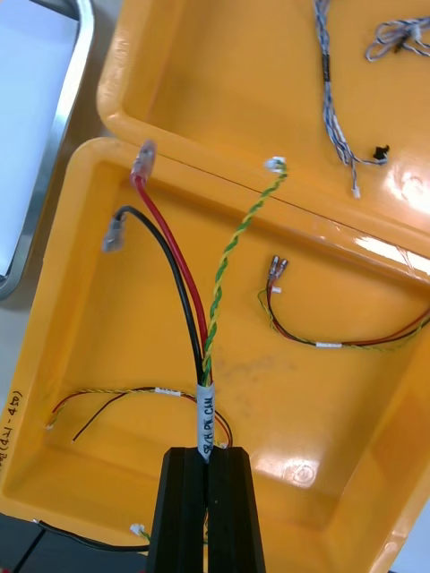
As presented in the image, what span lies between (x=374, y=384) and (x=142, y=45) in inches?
13.07

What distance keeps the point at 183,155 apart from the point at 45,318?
0.148 meters

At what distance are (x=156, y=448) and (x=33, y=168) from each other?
278mm

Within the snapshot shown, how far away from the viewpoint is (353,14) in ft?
0.868

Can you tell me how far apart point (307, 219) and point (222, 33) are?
0.164 metres

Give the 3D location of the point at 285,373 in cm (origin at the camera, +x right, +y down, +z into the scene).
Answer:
(7.2, 8.1, 32.8)

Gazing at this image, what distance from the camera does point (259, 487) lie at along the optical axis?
35.3cm

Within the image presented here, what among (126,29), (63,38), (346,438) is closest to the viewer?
(126,29)

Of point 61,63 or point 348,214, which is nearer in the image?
point 348,214

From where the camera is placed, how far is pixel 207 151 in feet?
0.748

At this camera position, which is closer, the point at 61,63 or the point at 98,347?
the point at 61,63

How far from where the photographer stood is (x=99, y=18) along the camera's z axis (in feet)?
0.881

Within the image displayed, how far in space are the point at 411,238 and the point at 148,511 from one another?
1.031ft

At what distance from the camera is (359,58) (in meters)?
0.271

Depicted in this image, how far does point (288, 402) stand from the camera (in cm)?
33.4

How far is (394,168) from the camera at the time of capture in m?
0.289

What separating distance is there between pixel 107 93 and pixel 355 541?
41.6 cm

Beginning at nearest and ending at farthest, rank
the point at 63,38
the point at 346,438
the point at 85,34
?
1. the point at 85,34
2. the point at 63,38
3. the point at 346,438

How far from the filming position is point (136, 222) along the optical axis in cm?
30.0

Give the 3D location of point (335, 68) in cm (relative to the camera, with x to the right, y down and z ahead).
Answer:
(10.0, -17.0, 27.3)

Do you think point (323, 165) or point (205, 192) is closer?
point (205, 192)

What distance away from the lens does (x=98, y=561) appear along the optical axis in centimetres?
36.3

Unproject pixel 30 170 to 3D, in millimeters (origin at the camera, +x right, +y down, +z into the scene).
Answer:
(-145, -95, 289)
